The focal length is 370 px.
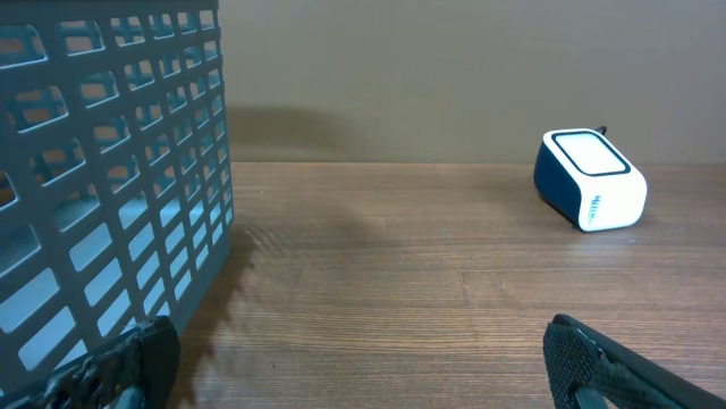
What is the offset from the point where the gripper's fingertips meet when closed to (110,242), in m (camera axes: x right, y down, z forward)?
(-0.133, -0.014, 0.098)

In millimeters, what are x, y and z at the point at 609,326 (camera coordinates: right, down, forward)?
(212, 104, 314)

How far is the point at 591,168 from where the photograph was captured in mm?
433

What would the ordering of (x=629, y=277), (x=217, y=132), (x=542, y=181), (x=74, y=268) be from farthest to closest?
(x=542, y=181)
(x=629, y=277)
(x=217, y=132)
(x=74, y=268)

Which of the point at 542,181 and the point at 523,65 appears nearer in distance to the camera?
the point at 542,181

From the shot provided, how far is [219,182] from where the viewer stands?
1.139 feet

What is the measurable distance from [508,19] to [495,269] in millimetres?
355

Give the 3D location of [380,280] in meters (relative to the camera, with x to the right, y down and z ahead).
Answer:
(0.017, 0.074, 0.369)

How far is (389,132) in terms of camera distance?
602mm

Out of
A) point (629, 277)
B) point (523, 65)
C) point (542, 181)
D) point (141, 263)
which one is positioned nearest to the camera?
point (141, 263)

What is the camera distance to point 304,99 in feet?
1.904

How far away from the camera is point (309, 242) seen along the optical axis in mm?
427

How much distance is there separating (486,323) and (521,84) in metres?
0.392

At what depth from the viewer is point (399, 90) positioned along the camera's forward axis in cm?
56.6

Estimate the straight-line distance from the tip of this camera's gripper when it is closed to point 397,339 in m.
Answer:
0.226

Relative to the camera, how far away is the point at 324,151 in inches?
24.60

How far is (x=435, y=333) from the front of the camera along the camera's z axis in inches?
12.20

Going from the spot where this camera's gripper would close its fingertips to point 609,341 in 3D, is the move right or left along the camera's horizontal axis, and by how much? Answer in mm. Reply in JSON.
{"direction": "right", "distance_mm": 53}

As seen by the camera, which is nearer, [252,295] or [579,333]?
[579,333]

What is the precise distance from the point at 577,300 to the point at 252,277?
315 millimetres

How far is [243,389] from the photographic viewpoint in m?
0.267

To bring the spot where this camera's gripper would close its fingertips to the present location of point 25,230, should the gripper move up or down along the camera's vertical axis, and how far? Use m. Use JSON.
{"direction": "up", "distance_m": 0.024}

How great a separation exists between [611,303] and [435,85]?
0.373m

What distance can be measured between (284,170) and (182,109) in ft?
1.125

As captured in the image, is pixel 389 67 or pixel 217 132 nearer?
pixel 217 132

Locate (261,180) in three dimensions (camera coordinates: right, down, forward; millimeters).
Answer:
(-158, -40, 572)

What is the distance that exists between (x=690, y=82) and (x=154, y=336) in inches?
28.88
